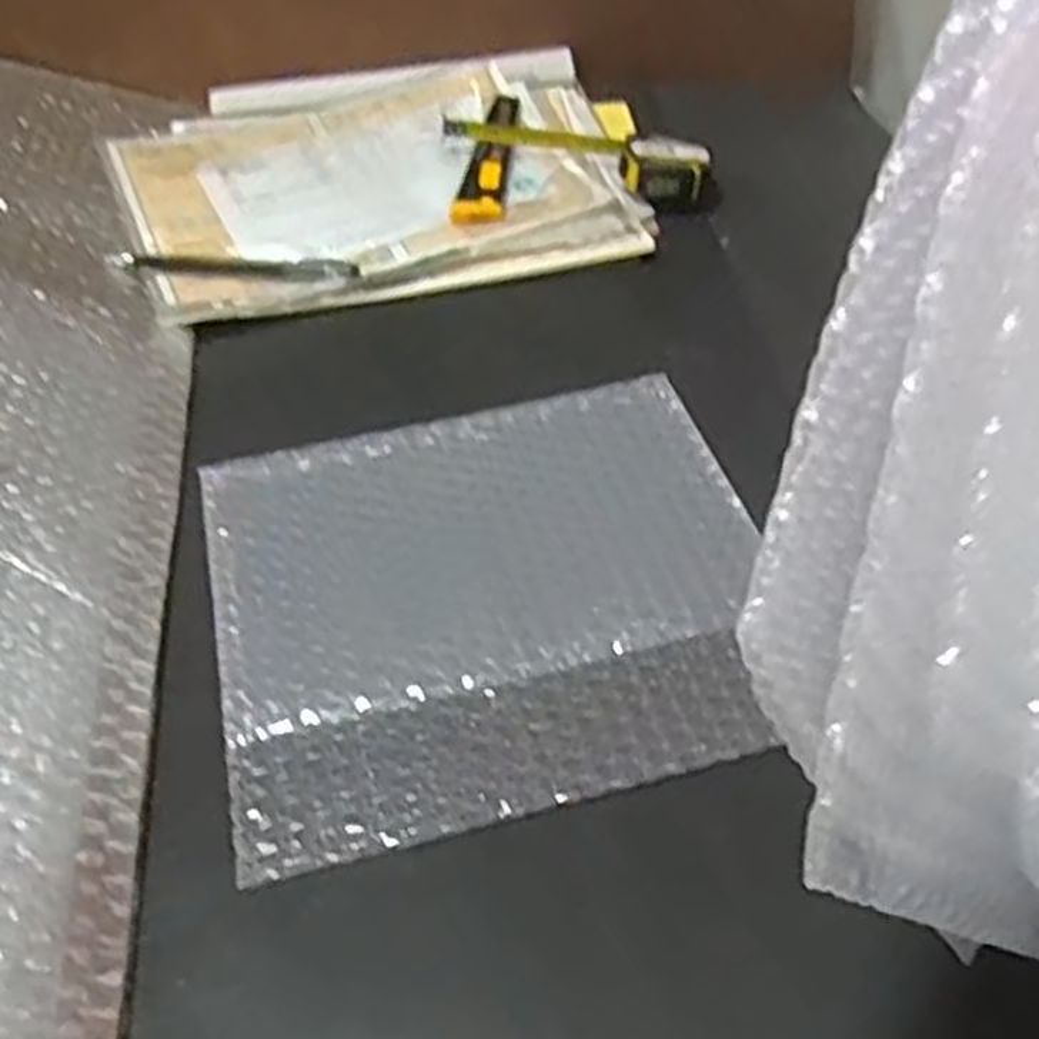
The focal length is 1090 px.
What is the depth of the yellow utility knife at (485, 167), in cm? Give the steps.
Opposite edges: (500, 95), (474, 224)
Physical size across the view ≈ 9.3 cm
Size in the image = √((500 − 474)² + (224 − 95)²) = 132 px
Depth = focal length × physical size / size in the image = 1090 × 9.3 / 132 = 76.8 cm
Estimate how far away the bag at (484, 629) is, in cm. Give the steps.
Opposite edges: (216, 658), (759, 544)
Physical size across the view ≈ 25.5 cm
Size in the image = √((759 − 216)² + (658 − 544)²) = 555 px
Depth = focal length × physical size / size in the image = 1090 × 25.5 / 555 = 50.1 cm
